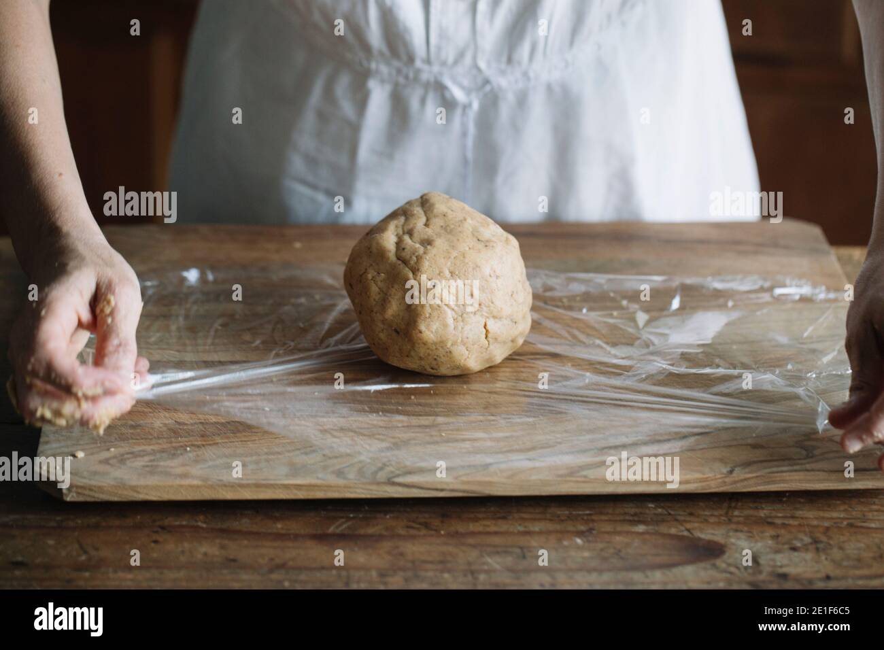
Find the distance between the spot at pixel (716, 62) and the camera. 45.2 inches or so.
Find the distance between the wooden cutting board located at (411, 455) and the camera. 32.7 inches or so.
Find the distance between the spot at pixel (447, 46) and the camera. 41.7 inches or so.
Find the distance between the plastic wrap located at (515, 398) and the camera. 35.2 inches or so.
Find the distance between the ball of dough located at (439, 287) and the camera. 35.2 inches or so.
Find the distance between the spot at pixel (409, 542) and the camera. 31.1 inches or so.
